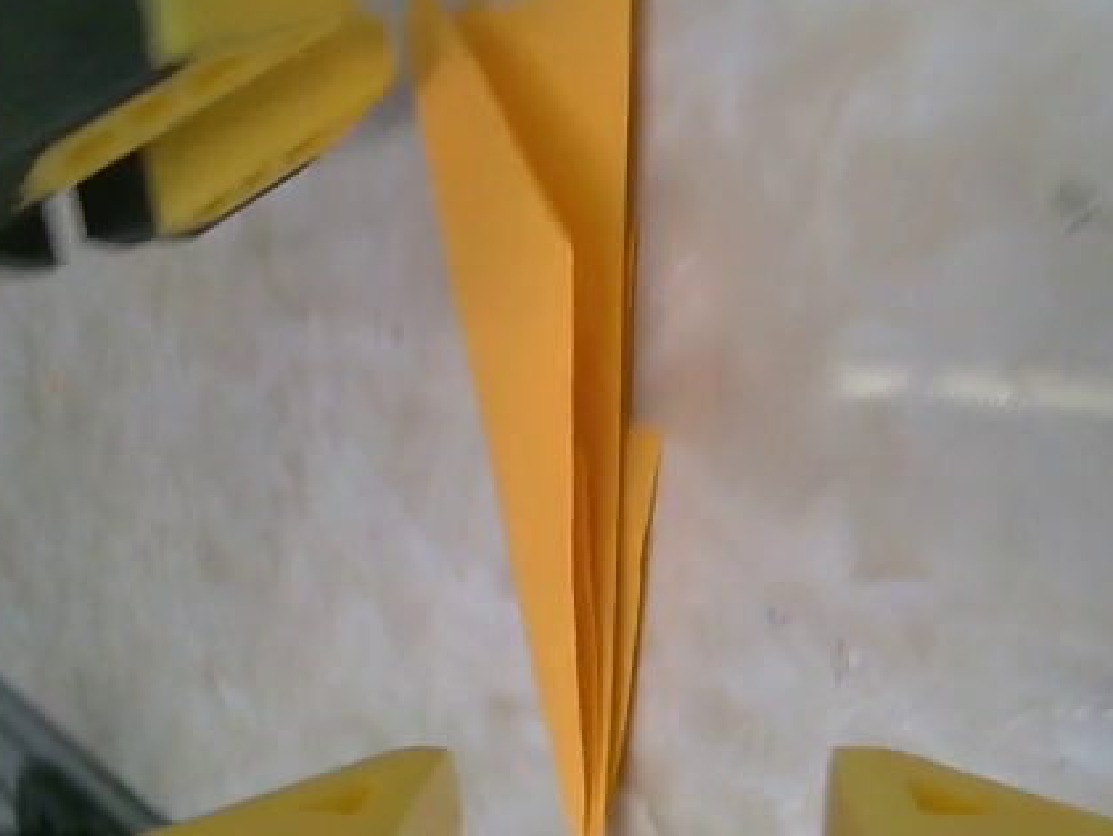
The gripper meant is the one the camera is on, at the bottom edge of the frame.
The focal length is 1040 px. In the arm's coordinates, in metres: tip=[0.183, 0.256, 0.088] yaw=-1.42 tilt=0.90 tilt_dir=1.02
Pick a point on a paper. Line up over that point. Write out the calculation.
Paper: at (522, 75)
Going straight down, the gripper lands at: (1032, 674)
Offset right in the image ≈ -0.112 m
Offset up in the image ≈ 0.122 m
Image right, in the arm's axes = (cos(yaw), sin(yaw)) = (cos(-1.42), sin(-1.42)) = (0.150, -0.989)
Image up, in the arm's axes = (-sin(yaw), cos(yaw)) = (0.989, 0.150)
Move = offset right * image right + offset up * image up = -0.112 * (0.150, -0.989) + 0.122 * (0.989, 0.150) = (0.104, 0.129) m
Goal = tip + move = (0.183, 0.256) + (0.104, 0.129) = (0.287, 0.385) m
Length of the move = sqrt(0.104^2 + 0.129^2) = 0.166 m
Lined up to begin with (within 0.02 m)? 0.166 >= 0.02, so no
